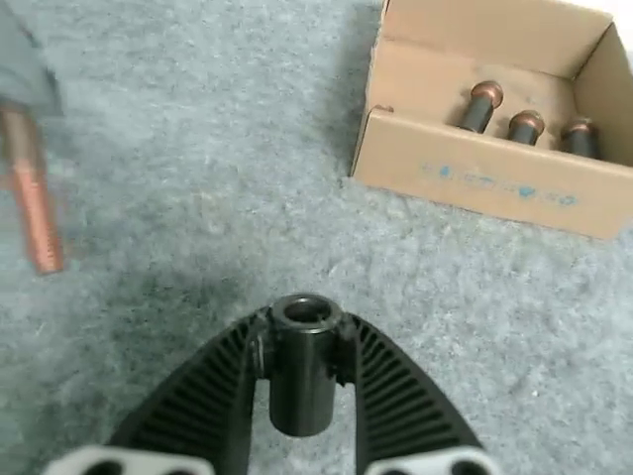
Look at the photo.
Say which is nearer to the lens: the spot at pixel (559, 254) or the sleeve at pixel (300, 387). I'd say the sleeve at pixel (300, 387).
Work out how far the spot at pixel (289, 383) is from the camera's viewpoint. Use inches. Close to 4.5 in.
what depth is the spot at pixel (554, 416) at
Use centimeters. I'd estimate 19.4 cm.
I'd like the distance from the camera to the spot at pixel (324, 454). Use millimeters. Close to 174 mm.
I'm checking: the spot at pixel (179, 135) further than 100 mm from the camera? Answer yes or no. Yes
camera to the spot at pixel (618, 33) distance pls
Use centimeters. Roughly 29.7 cm from the viewpoint.
